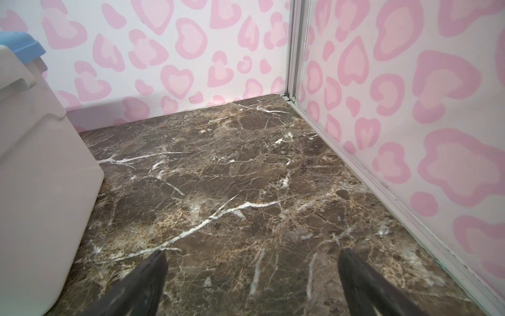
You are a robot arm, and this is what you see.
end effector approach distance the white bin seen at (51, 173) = 0.100 meters
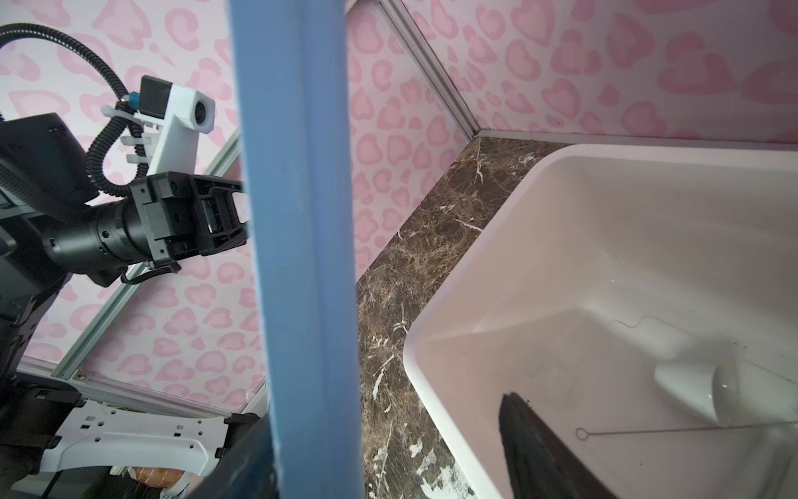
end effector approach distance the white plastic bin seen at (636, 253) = 0.177 meters
